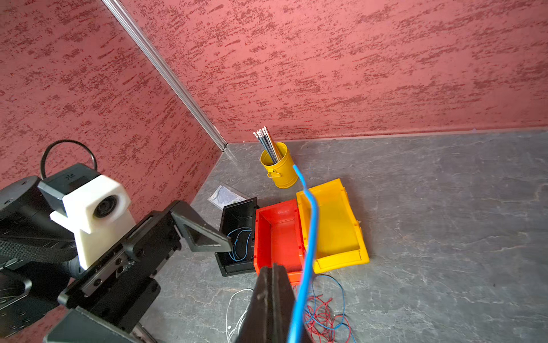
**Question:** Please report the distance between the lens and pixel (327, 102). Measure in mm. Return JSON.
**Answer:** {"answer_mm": 630}

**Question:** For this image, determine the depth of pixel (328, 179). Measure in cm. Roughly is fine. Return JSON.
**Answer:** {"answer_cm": 60}

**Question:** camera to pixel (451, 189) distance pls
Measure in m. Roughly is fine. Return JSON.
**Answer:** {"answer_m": 0.44}

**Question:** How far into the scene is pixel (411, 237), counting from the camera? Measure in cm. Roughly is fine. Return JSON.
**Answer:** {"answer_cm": 42}

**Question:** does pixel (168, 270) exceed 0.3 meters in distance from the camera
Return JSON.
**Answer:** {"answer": true}

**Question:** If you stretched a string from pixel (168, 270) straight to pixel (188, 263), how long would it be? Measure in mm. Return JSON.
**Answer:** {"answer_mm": 87}

